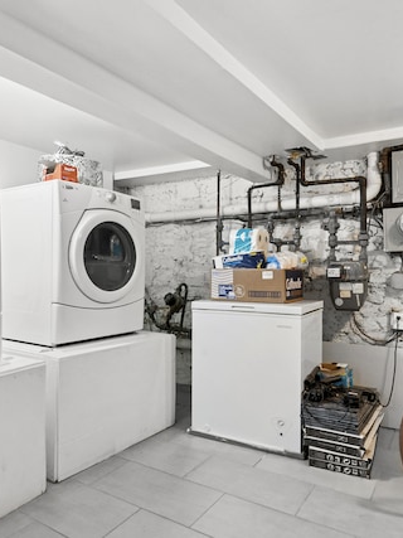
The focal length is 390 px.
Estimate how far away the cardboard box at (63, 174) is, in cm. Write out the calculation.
Edges: (44, 172), (78, 174)
True size ~ 22.6 cm
Apparent size = sqrt((78 - 44)**2 + (174 - 172)**2) = 34 px
Depth = focal length * true size / apparent size = 390 * 22.6 / 34 = 259.2 cm
